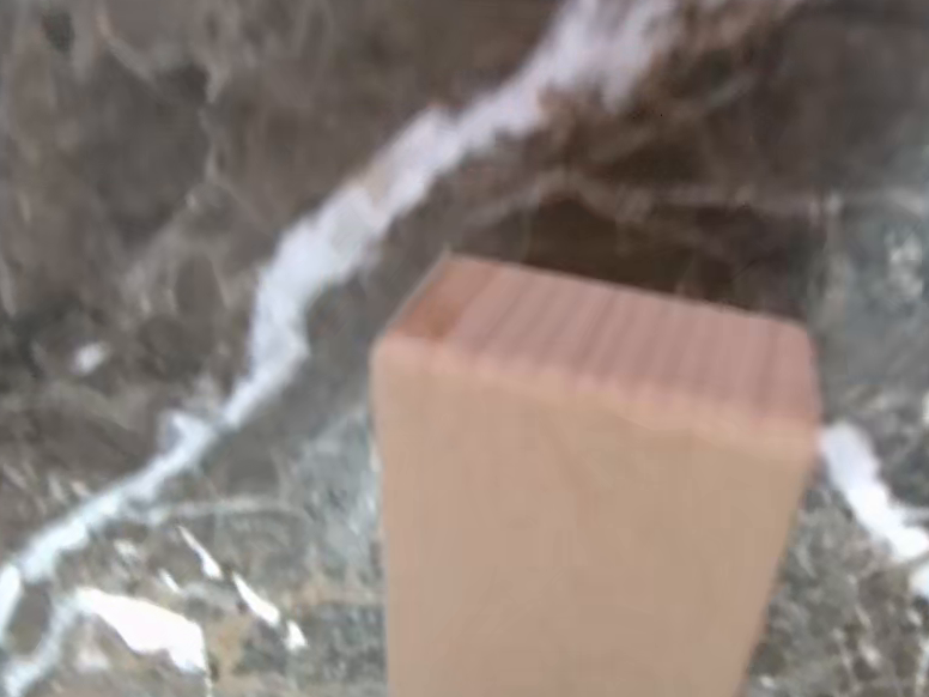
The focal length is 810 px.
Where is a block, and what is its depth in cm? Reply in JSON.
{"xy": [597, 425], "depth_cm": 5.3}
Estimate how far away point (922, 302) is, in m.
0.09
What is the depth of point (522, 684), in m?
0.07
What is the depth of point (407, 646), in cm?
6.9
